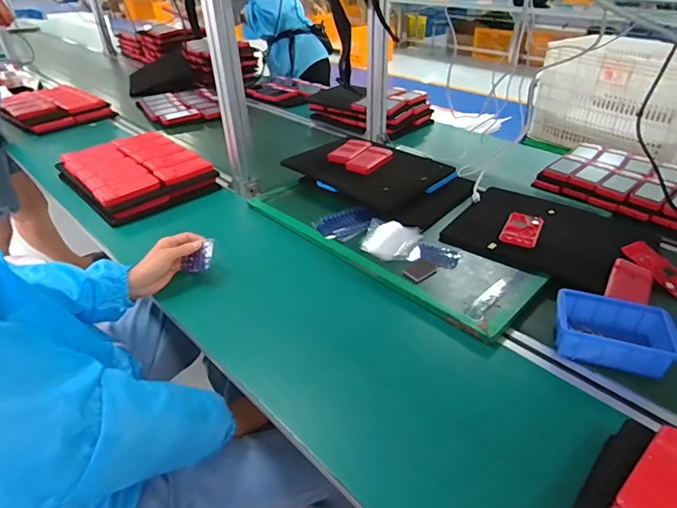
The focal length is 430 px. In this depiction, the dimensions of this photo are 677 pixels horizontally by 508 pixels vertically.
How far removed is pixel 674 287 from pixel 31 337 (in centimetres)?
89.9

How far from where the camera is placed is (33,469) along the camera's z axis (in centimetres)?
41.4

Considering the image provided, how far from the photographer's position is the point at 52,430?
40.9cm

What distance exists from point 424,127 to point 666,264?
0.926 m

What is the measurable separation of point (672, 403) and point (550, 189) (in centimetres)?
59.2

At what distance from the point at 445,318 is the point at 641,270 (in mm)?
368

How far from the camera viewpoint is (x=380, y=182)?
928mm

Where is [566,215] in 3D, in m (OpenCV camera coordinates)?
(0.462, -0.077, 0.842)

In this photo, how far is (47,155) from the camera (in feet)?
4.649

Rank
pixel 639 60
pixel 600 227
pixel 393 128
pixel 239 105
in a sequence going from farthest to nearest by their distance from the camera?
pixel 639 60
pixel 393 128
pixel 239 105
pixel 600 227

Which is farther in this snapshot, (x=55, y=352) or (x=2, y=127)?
(x=2, y=127)

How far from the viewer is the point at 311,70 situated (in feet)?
7.025

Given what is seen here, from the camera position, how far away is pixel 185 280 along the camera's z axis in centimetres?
76.3

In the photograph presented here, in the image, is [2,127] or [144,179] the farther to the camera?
[2,127]

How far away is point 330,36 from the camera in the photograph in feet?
7.112

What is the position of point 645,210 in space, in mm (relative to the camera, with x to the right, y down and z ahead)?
(660, -94, 886)

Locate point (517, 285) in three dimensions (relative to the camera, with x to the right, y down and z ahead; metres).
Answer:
(0.297, 0.052, 0.695)

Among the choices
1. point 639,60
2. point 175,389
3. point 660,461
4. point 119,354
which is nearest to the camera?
point 660,461

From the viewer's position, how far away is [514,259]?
75.8 cm

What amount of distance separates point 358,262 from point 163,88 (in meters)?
1.501

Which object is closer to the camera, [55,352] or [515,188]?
[55,352]

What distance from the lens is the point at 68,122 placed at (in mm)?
1486
